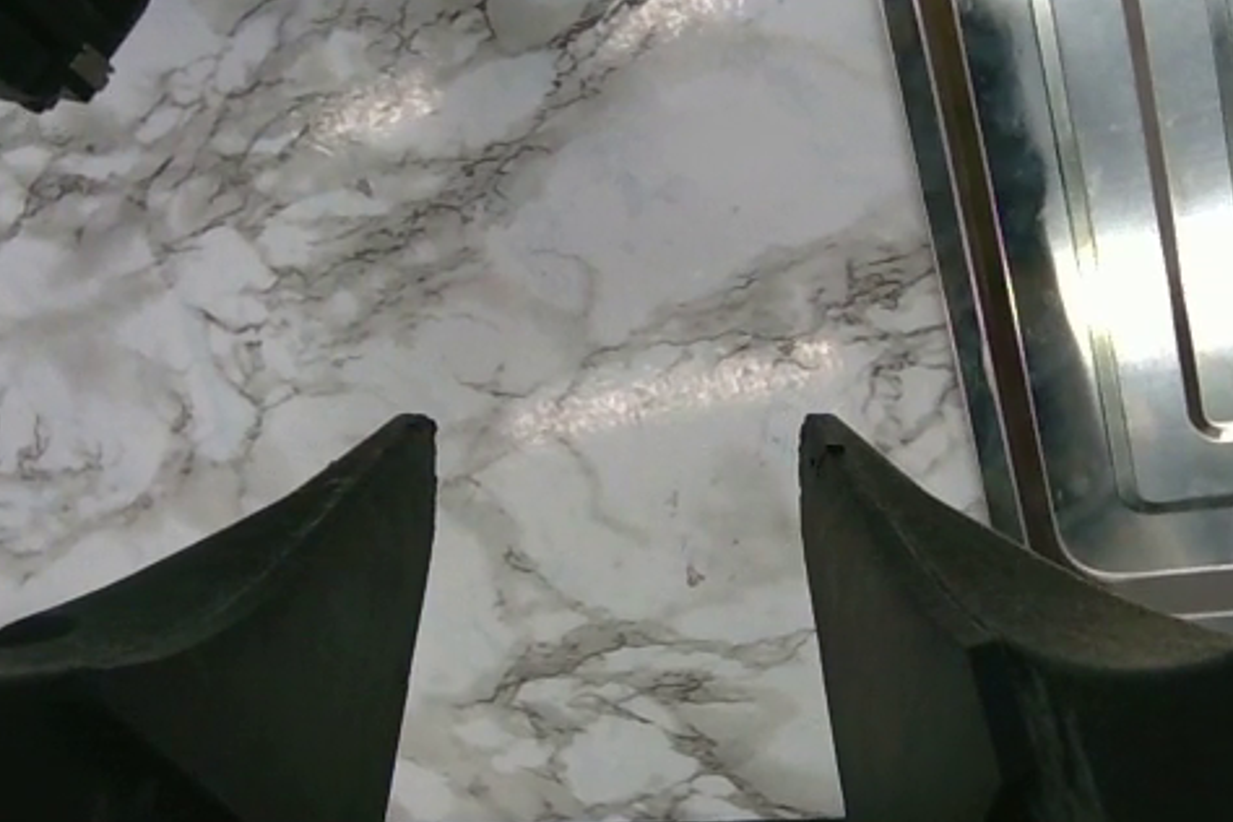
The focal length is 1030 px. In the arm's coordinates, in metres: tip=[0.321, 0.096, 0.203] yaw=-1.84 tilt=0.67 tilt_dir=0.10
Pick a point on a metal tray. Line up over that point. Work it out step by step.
Metal tray: pixel (1039, 144)
Spot straight below the gripper: (804, 222)
Error right in the image ≈ 0.069 m
Error up in the image ≈ 0.025 m
Image right, in the arm's axes = (cos(yaw), sin(yaw)) = (cos(-1.84), sin(-1.84)) = (-0.266, -0.964)
Image up, in the arm's axes = (-sin(yaw), cos(yaw)) = (0.964, -0.266)
Move = error right × image right + error up × image up = 0.069 × (-0.266, -0.964) + 0.025 × (0.964, -0.266) = (0.006, -0.073) m
New position = tip + move = (0.321, 0.096) + (0.006, -0.073) = (0.327, 0.023) m
Length of the move = √(0.006² + (-0.073)²) = 0.073 m
Lined up to begin with (within 0.02 m)? 0.073 ≥ 0.02, so no
